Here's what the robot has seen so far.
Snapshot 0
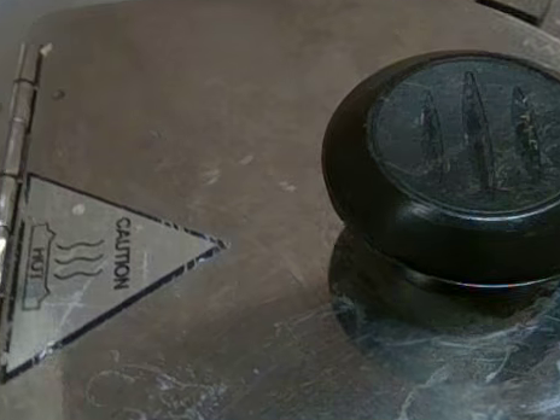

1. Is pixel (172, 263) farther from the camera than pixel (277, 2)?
No.
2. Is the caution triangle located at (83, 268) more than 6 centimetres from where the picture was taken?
Yes.
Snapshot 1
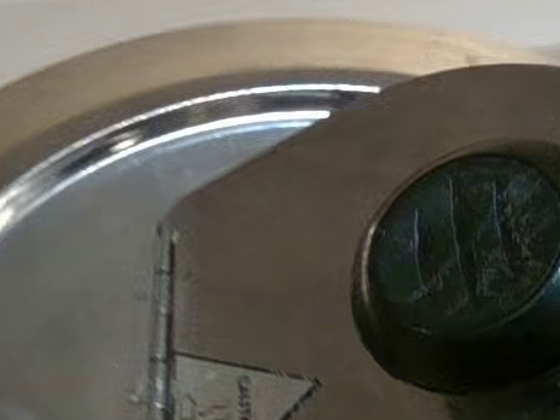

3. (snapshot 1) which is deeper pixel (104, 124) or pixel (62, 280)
Pixel (104, 124).
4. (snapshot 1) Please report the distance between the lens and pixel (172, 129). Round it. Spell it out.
Twenty-two centimetres.
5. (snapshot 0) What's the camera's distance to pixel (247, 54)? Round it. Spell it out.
Seventeen centimetres.
